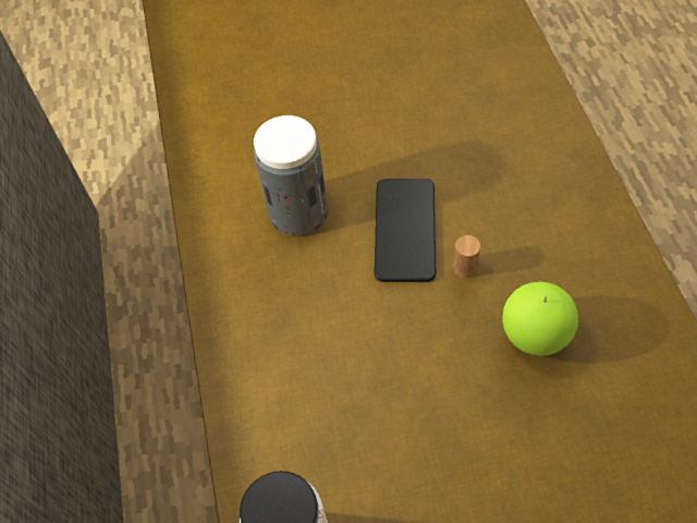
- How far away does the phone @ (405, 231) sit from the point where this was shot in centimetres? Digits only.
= 105.9
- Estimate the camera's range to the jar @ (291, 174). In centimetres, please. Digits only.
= 96.5
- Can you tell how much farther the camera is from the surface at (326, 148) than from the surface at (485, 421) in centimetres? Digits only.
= 22.9
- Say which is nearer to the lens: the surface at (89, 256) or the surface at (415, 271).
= surface at (415, 271)
